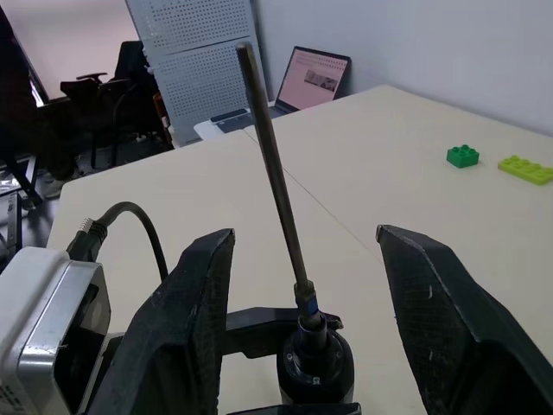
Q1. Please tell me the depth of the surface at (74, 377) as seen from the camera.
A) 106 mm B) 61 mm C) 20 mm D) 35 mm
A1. A) 106 mm

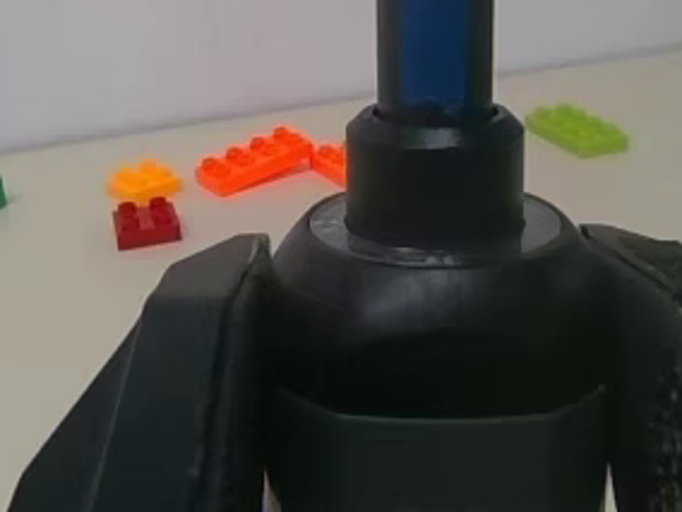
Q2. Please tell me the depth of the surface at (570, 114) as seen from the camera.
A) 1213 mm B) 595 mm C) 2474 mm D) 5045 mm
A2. B) 595 mm

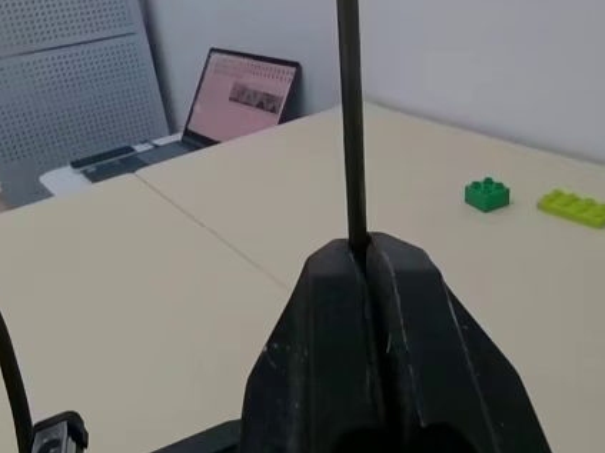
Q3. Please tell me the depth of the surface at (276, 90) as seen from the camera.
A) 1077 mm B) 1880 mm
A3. A) 1077 mm

